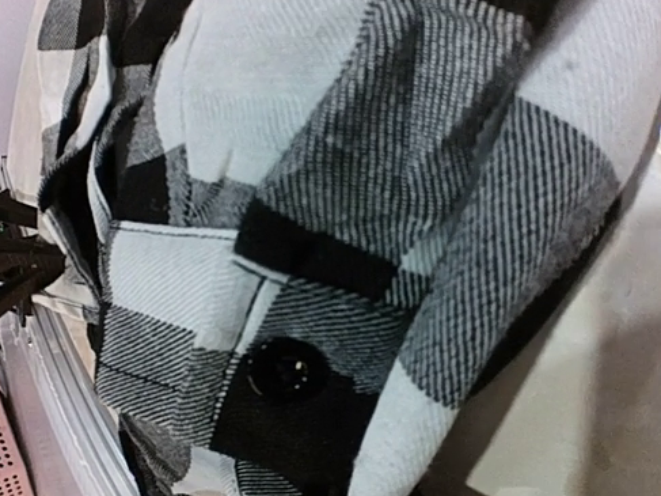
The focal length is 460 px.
Operator: how far away is the cloth at x=368, y=188 from the black button at x=281, y=368
I need it in cm. Round it. Just the number.
Robot: 4
Operator: How far off is point x=592, y=344 from whoever took this picture, in cm? Round it. Just the number.
Robot: 7
Operator: Looking at this photo, would you say point x=37, y=378 is nearer to the camera than the cloth at x=368, y=188? True or false?
Robot: False.
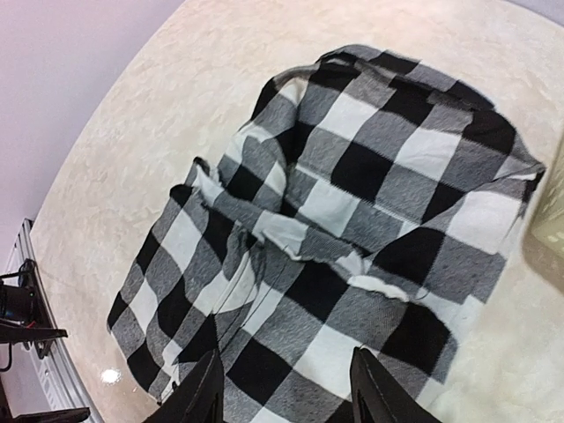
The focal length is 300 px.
Operator: how far away is point x=477, y=291 from point x=427, y=96
I need it in cm. Round it. Just the number.
Robot: 16
Operator: How far off is point x=499, y=160 from whoever took this picture, in cm? Round it. Just the number.
Robot: 17
Operator: Looking at this photo, would you say point x=63, y=368 is nearer to the camera than point x=427, y=96? True or false?
Robot: False.
